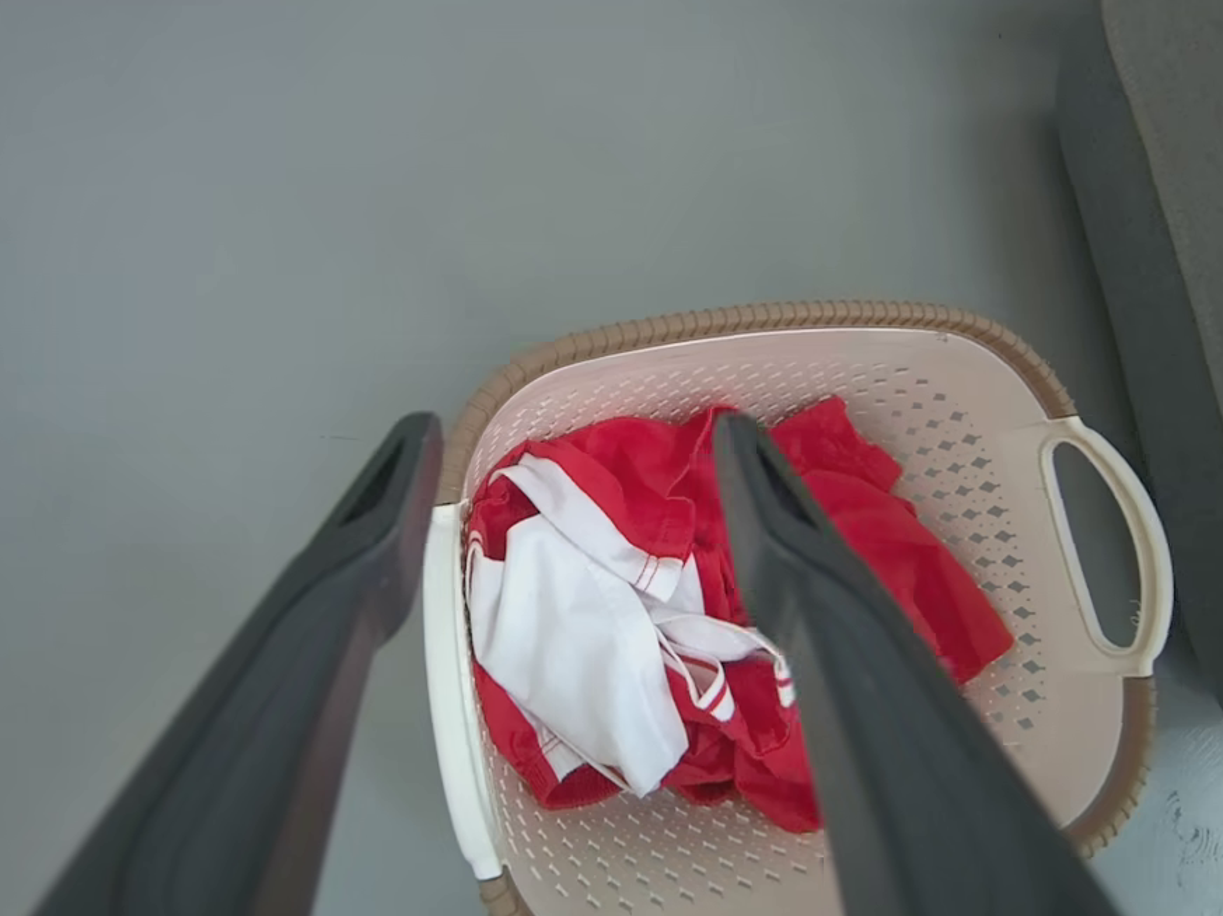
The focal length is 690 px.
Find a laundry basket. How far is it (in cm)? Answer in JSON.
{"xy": [950, 390], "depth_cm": 31.8}
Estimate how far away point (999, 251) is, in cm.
48.4
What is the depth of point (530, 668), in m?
0.29
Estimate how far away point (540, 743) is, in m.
0.30
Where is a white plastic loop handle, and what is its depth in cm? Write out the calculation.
Position in the image: (1124, 660)
Edge pixels: (1076, 417), (1151, 670)
Apparent size = √((1151 - 1076)² + (670 - 417)²) = 264 px
True size ≈ 10.7 cm
Depth = focal length · true size / apparent size = 690 · 10.7 / 264 = 28.0 cm
